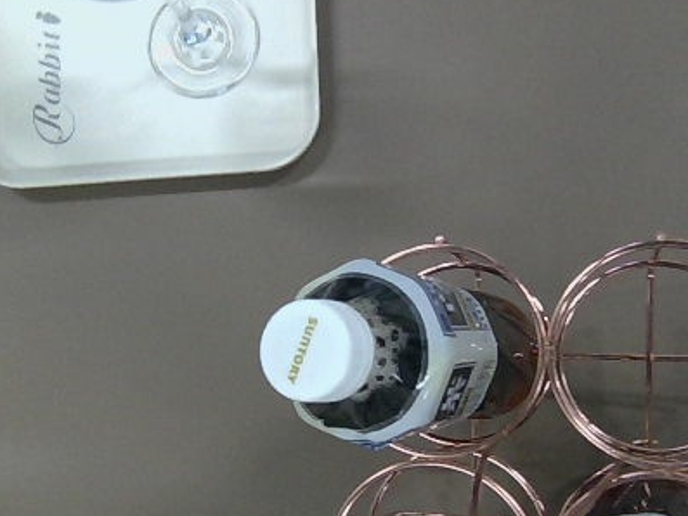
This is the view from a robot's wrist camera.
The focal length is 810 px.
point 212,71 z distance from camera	50.8 cm
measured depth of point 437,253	47.2 cm
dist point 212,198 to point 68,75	12.5 cm
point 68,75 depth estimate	52.7 cm
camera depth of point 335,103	49.7 cm
